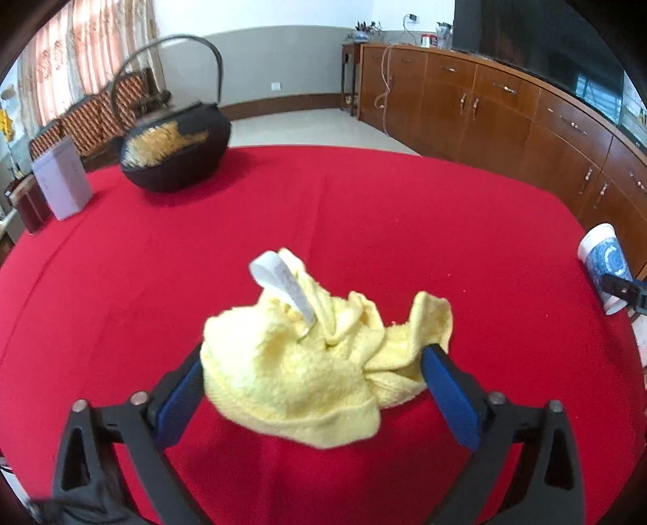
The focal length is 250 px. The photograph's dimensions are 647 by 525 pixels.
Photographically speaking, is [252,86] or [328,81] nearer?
[252,86]

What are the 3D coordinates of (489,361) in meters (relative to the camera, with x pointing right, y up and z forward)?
(0.107, -0.053, 0.118)

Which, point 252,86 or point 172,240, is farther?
point 252,86

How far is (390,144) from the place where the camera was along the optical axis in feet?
4.92

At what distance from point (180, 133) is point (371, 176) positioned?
21.4cm

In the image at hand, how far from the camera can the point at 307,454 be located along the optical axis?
0.10m

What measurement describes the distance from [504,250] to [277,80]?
2499 mm

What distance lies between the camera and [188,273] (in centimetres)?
16.7

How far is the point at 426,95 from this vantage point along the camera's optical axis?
3.590 feet

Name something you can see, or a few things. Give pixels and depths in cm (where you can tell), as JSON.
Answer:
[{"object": "black round kettle", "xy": [174, 158], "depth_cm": 20.3}, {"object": "pale rectangular tin", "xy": [61, 184]}, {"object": "dark red canister", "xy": [26, 208]}, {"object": "red counter", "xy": [364, 226], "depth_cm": 19.7}, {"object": "white fabric tag", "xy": [283, 283], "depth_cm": 8.2}, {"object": "crumpled yellow cloth", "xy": [320, 364], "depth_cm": 7.7}]

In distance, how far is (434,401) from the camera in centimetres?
10.8

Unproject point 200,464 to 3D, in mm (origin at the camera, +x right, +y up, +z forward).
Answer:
(-58, -95, 87)

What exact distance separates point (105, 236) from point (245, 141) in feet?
5.38

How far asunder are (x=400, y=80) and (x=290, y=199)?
5.565ft

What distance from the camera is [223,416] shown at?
0.347 feet

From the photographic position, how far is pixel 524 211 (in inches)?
9.00

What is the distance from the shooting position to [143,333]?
0.13 m

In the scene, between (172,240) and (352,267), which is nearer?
(352,267)
